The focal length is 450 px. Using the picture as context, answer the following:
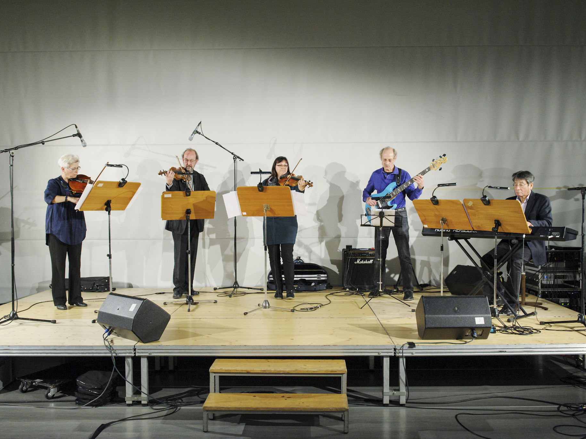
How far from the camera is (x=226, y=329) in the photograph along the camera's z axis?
3726 mm

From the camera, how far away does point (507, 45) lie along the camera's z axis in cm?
603

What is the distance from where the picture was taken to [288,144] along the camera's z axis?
6113 millimetres

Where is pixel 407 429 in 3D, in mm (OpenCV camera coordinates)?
(745, 1369, 2900)

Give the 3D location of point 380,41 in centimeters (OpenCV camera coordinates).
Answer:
(119, -241, 604)

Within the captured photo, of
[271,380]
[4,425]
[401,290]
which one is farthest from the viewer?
[401,290]

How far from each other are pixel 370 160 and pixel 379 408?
12.0ft

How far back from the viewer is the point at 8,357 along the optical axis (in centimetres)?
364

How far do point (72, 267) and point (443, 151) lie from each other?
479 centimetres

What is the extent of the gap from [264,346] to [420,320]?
3.89 ft

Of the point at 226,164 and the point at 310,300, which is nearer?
the point at 310,300

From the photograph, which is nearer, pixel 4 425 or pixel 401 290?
pixel 4 425

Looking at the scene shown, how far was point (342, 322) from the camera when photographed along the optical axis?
3.95 m

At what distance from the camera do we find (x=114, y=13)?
6086 millimetres

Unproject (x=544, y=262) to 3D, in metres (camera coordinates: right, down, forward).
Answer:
(2.50, 0.42, 4.42)

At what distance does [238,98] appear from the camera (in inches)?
241

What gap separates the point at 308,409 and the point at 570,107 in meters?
5.61

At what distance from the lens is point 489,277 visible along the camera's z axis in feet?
13.6

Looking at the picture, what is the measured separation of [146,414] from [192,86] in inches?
173

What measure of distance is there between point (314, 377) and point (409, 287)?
1761mm

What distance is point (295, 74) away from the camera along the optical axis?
6.09 metres

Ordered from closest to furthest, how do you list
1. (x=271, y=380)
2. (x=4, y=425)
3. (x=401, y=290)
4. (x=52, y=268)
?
(x=4, y=425), (x=271, y=380), (x=52, y=268), (x=401, y=290)
